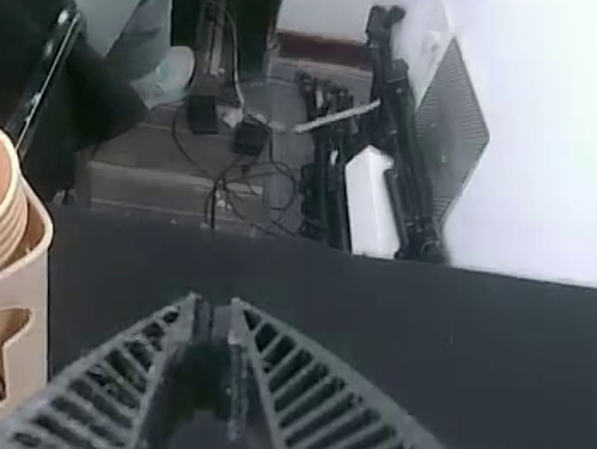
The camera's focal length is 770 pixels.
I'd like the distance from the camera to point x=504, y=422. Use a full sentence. The range from the camera to point x=504, y=422 is 0.465 m.
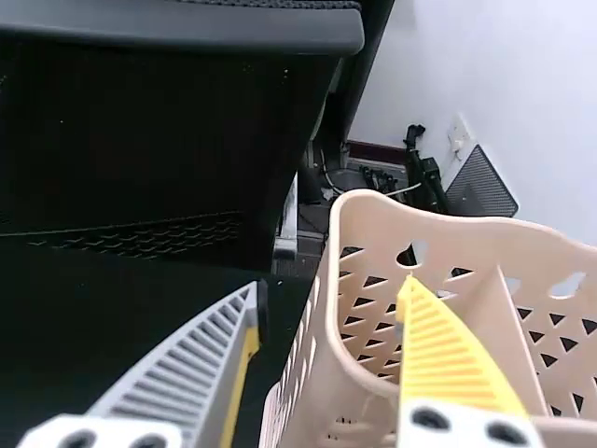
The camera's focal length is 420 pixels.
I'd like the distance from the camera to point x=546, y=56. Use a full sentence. The range from the camera to point x=546, y=56 is 1.087 m.
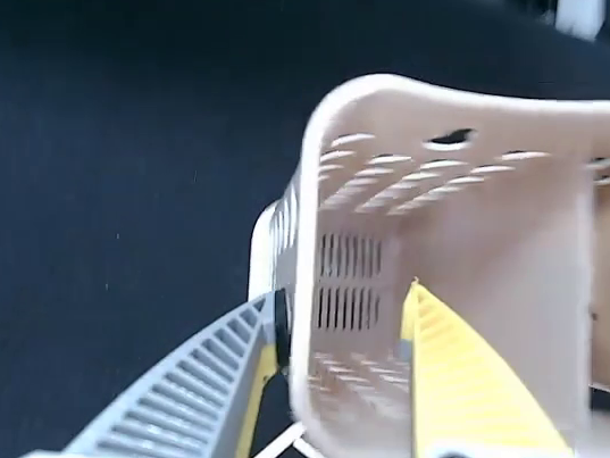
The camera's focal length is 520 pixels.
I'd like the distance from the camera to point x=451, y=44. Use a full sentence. The range from the camera to point x=451, y=44 is 0.298 m.
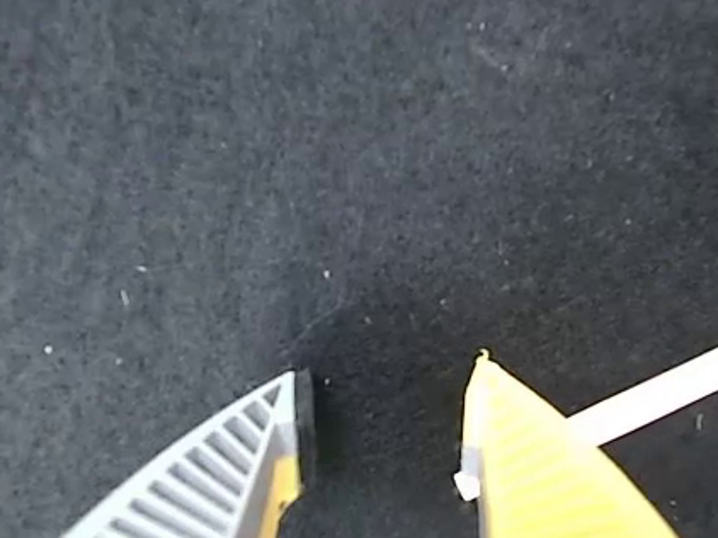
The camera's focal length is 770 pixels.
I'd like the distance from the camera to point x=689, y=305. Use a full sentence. The range from the camera to point x=689, y=305 is 0.121 m.
